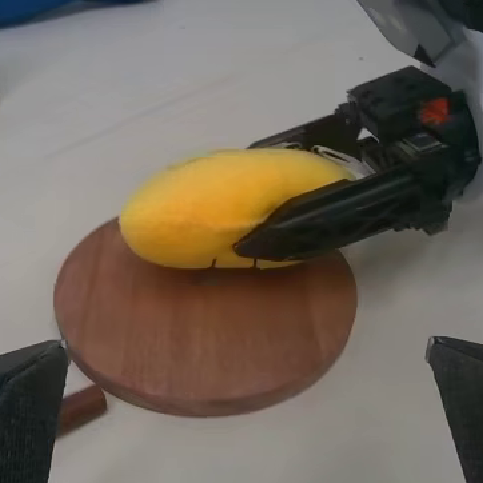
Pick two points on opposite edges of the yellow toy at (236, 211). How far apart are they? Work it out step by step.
Physical span ≈ 4.8 cm
Opposite edges: (236, 151), (236, 267)
Span in pixels = 267 − 151 = 116 px
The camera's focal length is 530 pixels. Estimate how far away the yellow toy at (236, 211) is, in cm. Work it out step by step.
Depth = focal length × physical span / span in pixels = 530 × 4.8 / 116 = 21.9 cm
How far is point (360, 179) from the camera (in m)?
0.206
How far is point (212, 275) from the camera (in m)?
0.243
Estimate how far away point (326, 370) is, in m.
0.216
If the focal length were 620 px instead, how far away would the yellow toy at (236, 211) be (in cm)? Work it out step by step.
Depth = focal length × physical span / span in pixels = 620 × 4.8 / 116 = 25.7 cm
